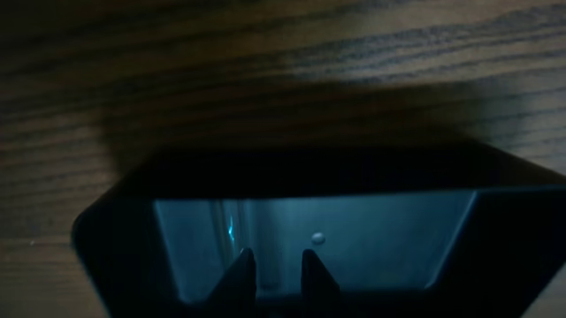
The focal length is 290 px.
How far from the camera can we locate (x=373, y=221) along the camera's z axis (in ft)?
0.500

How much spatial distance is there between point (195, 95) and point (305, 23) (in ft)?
0.161

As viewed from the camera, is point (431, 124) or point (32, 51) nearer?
point (32, 51)

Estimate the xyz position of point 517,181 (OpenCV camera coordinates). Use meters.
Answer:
(0.078, 0.007, 0.092)

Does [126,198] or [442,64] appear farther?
[442,64]

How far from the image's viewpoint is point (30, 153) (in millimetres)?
119

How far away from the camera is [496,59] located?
11.4cm

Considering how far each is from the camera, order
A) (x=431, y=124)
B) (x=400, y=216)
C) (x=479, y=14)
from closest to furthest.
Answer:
(x=479, y=14) → (x=431, y=124) → (x=400, y=216)

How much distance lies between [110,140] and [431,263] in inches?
7.36

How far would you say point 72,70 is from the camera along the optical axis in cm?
10.3

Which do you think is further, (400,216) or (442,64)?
(400,216)

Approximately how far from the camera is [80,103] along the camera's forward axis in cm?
11.0

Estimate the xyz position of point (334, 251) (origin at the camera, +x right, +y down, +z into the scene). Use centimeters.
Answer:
(3.3, 5.2, 16.2)

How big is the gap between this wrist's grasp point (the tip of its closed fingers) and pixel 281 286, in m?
0.087

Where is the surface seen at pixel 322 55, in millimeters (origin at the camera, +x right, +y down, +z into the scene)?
(17, -39, 108)

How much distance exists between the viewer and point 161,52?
10.3 centimetres

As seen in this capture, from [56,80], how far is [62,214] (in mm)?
67

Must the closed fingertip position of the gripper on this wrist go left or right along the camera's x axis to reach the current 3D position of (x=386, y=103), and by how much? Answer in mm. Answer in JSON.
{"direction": "right", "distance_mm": 45}

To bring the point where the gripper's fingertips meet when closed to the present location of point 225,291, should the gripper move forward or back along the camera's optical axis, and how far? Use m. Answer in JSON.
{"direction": "back", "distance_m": 0.028}

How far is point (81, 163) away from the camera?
0.123m

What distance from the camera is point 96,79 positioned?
10.6cm

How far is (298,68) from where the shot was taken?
0.109 meters

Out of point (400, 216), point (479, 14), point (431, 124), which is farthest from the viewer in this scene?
point (400, 216)

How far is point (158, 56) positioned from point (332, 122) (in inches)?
2.85

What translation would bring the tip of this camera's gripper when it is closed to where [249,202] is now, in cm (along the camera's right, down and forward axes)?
(-1.3, -1.5, 4.1)

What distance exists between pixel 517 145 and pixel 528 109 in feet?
0.062

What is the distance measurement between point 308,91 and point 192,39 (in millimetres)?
47
